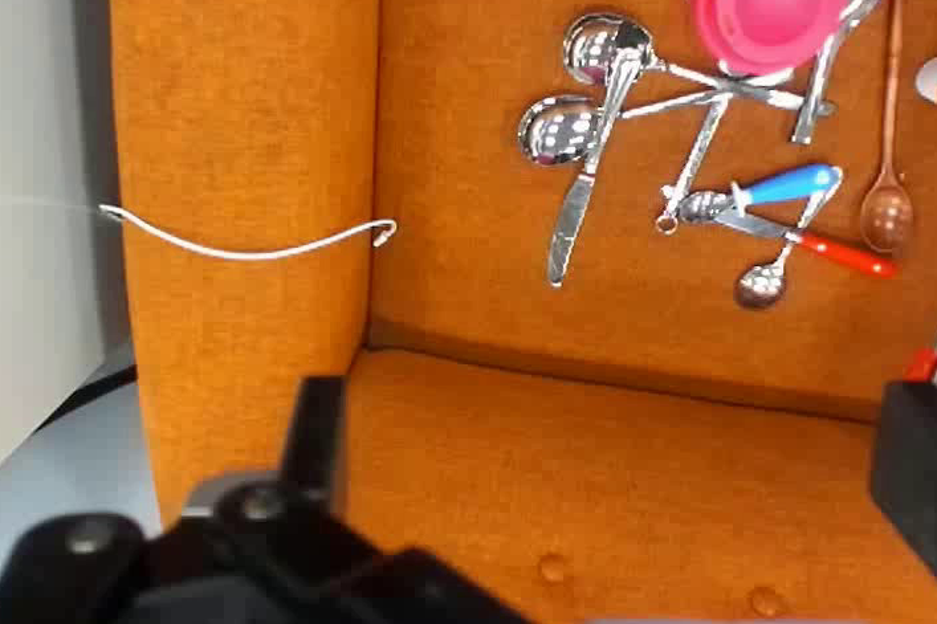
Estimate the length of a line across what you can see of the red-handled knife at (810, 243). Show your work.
Physical span ~ 16.6 cm
Edges: (719, 213), (895, 271)
Apparent span = sqrt((895 - 719)**2 + (271 - 213)**2) = 185 px
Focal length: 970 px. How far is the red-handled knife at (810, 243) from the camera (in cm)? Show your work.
Distance from the camera = focal length * physical span / apparent span = 970 * 16.6 / 185 = 87.0 cm
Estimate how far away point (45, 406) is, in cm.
85.6
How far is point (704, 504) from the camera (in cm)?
83.8
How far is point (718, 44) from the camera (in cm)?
66.6
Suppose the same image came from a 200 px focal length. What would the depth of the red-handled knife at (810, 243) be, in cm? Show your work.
Distance from the camera = focal length * physical span / apparent span = 200 * 16.6 / 185 = 17.9 cm
